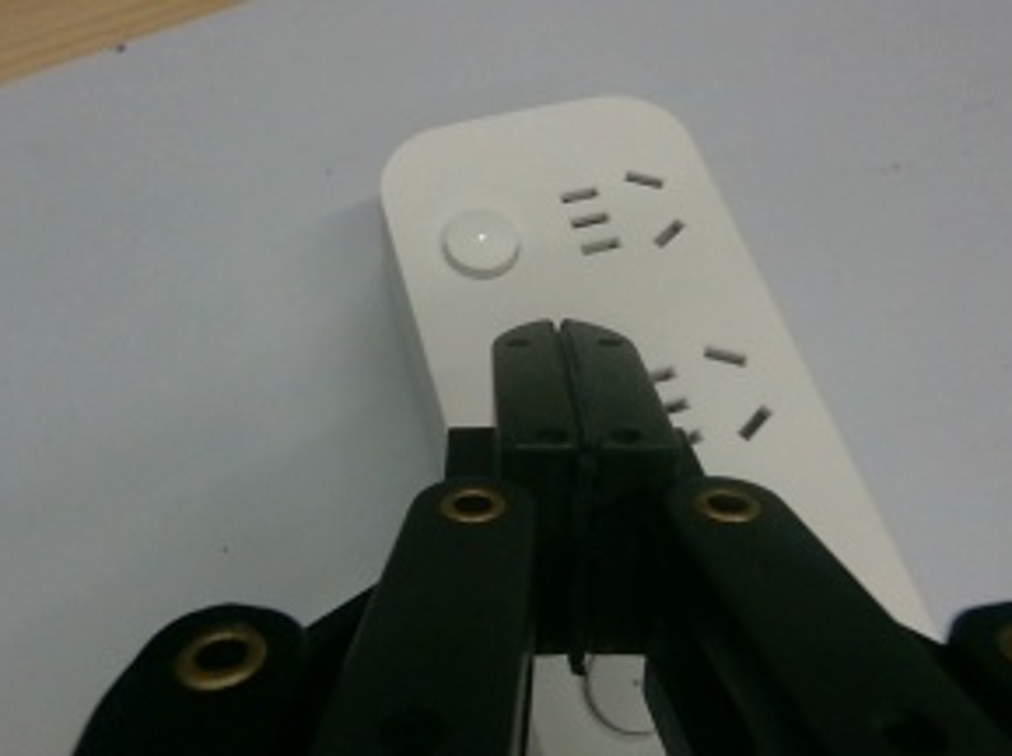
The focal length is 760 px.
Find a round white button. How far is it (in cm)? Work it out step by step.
Location: (481, 236)
Endpoints: (442, 245), (520, 245)
Apparent size = 520 − 442 = 78 px
Actual size ≈ 1.5 cm
Depth = focal length × actual size / apparent size = 760 × 1.5 / 78 = 14.6 cm
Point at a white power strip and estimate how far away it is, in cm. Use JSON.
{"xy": [558, 218], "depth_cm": 15.4}
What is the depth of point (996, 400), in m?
0.18
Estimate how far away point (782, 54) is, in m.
0.22
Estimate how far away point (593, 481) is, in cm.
8.1
